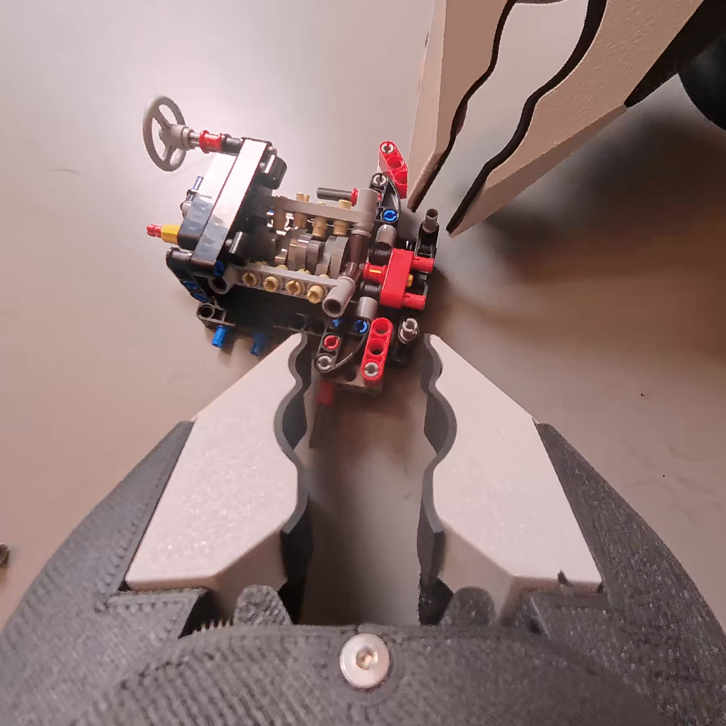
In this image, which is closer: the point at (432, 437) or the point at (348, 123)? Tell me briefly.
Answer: Should be the point at (432, 437).
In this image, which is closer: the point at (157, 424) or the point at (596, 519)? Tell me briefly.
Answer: Should be the point at (596, 519).
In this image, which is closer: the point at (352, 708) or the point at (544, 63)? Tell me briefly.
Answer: Should be the point at (352, 708).
